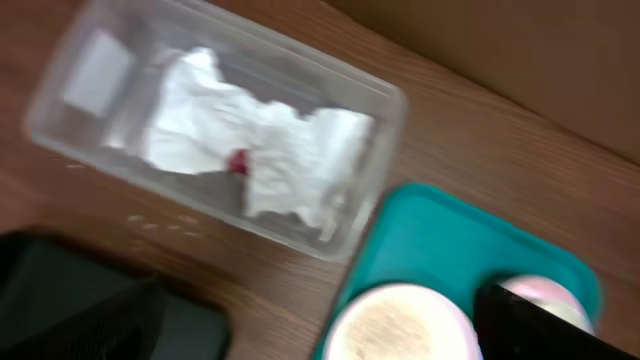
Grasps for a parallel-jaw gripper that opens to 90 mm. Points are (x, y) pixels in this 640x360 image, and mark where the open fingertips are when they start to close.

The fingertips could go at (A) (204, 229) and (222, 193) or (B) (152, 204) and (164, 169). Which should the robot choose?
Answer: A

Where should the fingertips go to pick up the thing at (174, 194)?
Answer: [[172, 210], [192, 185]]

